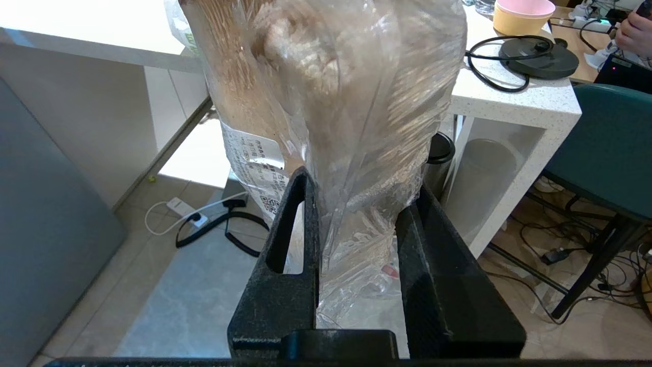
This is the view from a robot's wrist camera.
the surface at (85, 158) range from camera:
113.0 cm
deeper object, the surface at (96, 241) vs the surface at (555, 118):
the surface at (96, 241)
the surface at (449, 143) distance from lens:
120.3 cm
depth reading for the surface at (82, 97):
107.5 cm
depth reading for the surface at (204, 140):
166.9 cm
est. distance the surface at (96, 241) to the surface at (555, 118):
138.1 cm
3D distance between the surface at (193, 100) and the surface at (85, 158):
65.6 cm
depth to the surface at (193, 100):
167.2 cm
